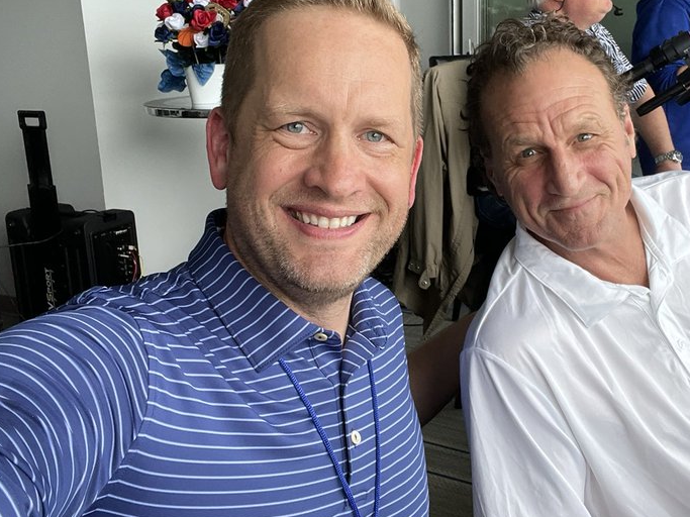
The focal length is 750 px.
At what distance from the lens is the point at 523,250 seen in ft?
3.62

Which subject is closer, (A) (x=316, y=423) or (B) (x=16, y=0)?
(A) (x=316, y=423)

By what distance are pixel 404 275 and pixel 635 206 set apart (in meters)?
1.04

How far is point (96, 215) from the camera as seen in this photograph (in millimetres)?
3216

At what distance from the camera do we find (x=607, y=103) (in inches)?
44.0

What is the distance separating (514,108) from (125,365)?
689mm

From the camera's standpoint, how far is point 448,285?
84.2 inches

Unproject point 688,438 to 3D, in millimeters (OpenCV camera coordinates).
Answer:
(460, 242, 989)

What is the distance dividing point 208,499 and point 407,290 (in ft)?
5.07

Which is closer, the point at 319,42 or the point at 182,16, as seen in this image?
the point at 319,42

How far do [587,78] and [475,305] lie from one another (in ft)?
4.01

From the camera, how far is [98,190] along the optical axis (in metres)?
3.47

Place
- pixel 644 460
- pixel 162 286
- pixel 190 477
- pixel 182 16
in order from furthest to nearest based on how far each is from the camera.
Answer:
1. pixel 182 16
2. pixel 644 460
3. pixel 162 286
4. pixel 190 477

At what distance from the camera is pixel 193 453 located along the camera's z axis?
678 mm

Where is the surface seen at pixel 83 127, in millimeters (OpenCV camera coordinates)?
(-1154, -586, 3440)

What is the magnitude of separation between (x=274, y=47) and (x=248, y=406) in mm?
387

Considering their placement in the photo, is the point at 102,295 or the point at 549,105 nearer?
the point at 102,295

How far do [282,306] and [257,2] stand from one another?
1.17ft

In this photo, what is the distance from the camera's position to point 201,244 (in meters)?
0.86

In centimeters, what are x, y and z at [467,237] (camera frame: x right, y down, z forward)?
(35, -6, 212)

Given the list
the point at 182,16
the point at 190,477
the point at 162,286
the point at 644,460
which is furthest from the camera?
the point at 182,16

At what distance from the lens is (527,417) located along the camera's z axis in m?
0.93

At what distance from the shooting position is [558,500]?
0.90 metres
